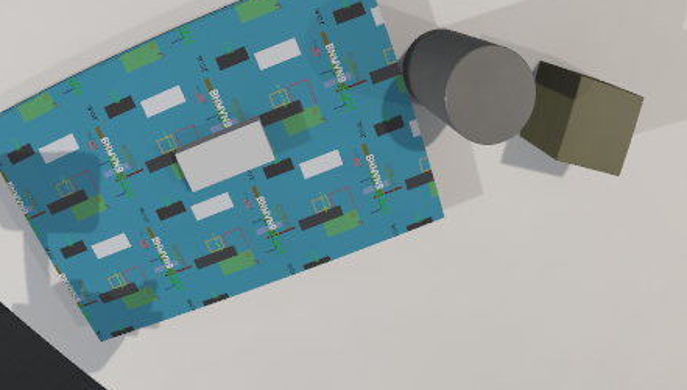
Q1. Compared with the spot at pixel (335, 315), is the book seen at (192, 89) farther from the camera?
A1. no

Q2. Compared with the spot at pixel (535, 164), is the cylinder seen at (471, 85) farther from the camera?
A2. no

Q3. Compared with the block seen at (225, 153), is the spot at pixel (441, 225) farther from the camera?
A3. yes

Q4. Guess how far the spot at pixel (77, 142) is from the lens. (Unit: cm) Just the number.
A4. 30.1

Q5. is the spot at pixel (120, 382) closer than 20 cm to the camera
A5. no

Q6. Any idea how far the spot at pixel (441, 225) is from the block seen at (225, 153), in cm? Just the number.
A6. 15.4

